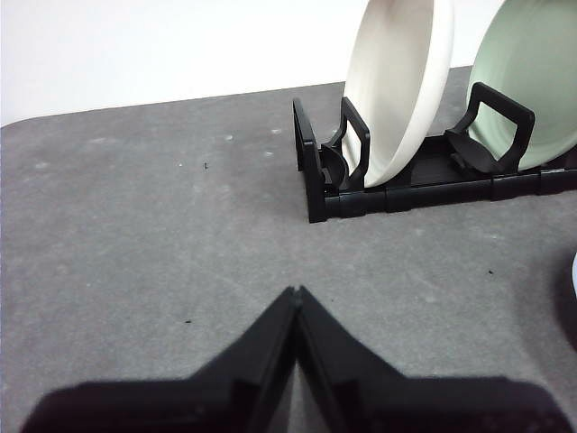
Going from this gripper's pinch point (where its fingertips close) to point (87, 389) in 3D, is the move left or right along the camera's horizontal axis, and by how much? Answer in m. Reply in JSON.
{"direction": "left", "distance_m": 0.029}

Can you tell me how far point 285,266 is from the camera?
321mm

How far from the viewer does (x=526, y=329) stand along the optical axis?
0.255 m

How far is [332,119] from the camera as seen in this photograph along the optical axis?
0.582 meters

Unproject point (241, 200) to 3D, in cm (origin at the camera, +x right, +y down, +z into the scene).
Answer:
(-5.5, -1.6, 41.1)

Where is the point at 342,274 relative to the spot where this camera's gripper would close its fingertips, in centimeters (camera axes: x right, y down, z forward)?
(3.4, 1.4, 18.5)

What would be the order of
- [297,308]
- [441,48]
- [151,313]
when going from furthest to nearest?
[151,313] → [441,48] → [297,308]

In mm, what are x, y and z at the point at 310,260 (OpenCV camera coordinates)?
(12, 34, 325)

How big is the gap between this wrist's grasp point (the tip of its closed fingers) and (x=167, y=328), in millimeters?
184

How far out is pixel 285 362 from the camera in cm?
10.0

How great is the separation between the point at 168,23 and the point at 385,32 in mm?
394

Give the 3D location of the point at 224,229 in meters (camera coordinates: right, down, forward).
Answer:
(-0.065, 0.011, 0.371)

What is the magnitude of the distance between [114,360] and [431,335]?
0.200 meters

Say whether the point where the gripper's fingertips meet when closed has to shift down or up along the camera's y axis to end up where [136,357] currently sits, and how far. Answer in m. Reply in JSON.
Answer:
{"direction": "down", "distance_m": 0.059}

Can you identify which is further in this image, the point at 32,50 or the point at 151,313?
the point at 32,50

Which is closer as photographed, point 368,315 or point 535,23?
point 368,315

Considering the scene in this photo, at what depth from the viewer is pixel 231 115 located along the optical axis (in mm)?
624

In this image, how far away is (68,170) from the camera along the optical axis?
19.65 inches

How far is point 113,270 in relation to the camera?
1.096 ft

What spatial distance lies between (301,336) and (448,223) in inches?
11.02

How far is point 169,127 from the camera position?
0.601m

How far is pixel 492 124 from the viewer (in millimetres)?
435

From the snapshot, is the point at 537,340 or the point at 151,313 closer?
the point at 537,340

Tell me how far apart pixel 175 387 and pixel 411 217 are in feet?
1.084

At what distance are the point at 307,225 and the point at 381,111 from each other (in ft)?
0.461

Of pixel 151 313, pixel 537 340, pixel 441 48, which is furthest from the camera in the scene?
pixel 151 313

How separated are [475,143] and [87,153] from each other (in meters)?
0.471
